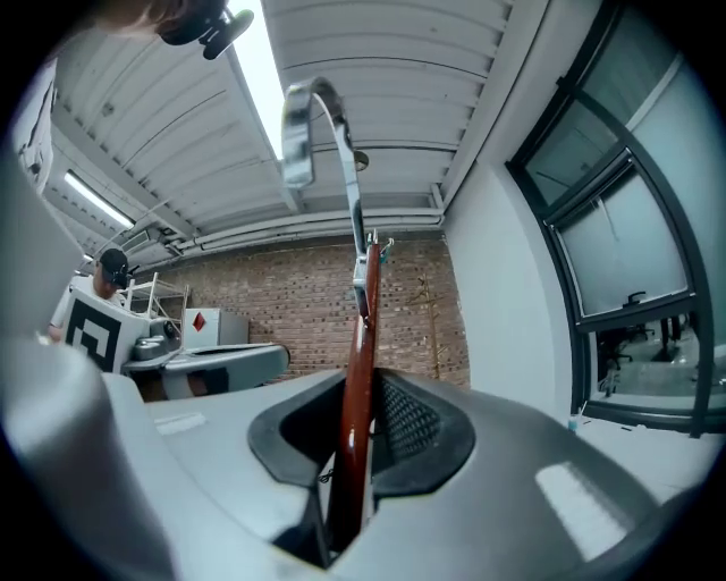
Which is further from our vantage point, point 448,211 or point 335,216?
point 448,211

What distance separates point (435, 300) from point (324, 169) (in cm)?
186.1

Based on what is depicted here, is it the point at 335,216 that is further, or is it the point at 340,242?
the point at 340,242

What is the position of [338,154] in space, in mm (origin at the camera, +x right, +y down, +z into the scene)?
(-283, -1279, 1365)

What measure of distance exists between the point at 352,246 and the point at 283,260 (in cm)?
89.5

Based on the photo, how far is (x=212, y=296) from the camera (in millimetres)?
1879

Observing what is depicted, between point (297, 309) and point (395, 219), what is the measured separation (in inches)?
59.50

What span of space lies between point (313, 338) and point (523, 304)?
1.96 m

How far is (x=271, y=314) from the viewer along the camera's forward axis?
184.5cm

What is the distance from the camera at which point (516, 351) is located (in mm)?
1064

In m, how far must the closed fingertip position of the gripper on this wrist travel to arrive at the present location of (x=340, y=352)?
1.79

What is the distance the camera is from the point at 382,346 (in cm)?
178.7

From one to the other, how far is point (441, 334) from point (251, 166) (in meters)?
2.69

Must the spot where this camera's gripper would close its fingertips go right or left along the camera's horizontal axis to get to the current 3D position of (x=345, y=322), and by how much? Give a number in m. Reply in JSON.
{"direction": "left", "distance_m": 0.246}

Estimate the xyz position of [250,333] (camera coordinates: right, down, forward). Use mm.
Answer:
(-1416, 516, 1784)

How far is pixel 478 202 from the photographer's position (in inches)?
54.17

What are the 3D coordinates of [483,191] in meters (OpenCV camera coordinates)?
(1.049, -0.901, 1.263)

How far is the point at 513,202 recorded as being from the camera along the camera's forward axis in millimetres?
1002

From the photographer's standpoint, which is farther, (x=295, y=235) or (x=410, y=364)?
(x=295, y=235)

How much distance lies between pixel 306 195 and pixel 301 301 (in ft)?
4.11

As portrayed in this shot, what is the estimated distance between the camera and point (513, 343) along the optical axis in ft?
3.63

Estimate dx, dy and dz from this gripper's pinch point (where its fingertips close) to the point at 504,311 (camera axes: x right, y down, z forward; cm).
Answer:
(114.9, 12.8, 111.3)

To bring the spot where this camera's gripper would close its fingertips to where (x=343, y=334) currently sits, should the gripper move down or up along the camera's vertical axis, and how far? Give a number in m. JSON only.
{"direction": "down", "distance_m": 0.427}

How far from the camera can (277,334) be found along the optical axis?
1.79m

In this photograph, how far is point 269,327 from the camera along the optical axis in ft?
5.93
